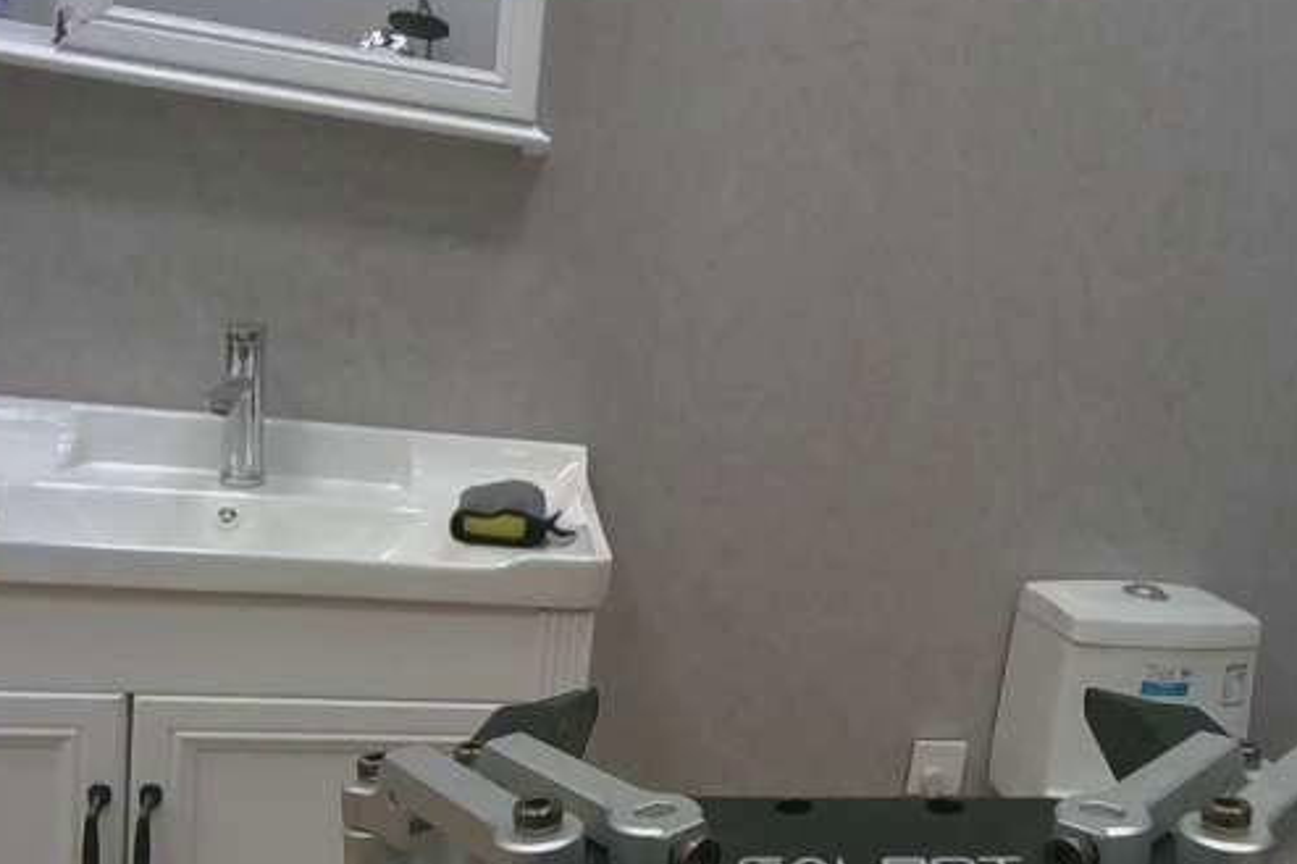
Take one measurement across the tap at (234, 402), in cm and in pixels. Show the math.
Actual size ≈ 19.3 cm
Edge pixels: (234, 324), (234, 487)
Apparent size = 487 - 324 = 163 px
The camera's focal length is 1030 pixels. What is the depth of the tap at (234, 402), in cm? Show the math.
Distance = focal length × actual size / apparent size = 1030 × 19.3 / 163 = 122.0 cm
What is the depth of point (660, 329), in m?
1.386
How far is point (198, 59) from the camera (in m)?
1.090
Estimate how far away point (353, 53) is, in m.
1.134
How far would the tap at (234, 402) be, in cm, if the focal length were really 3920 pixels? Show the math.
Distance = focal length × actual size / apparent size = 3920 × 19.3 / 163 = 464.1 cm
